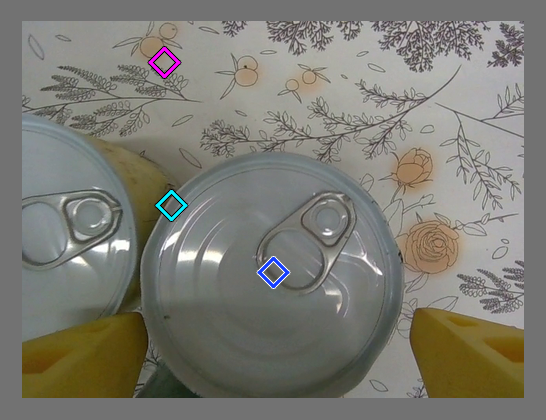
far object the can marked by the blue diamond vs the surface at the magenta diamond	the surface at the magenta diamond
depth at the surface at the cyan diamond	8.8 cm
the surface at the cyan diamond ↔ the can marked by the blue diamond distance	3.5 cm
